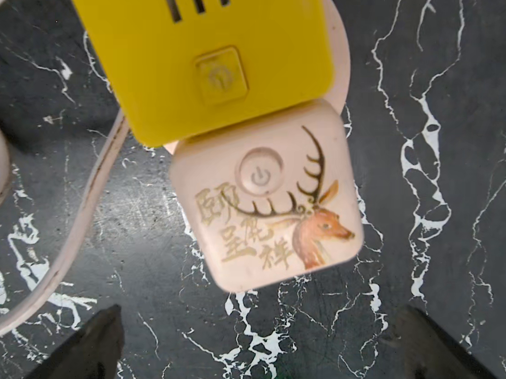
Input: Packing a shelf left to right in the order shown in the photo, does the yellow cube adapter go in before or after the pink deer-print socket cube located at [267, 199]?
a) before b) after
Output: a
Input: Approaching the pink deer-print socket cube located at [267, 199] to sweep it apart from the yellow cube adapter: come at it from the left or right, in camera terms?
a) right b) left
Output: b
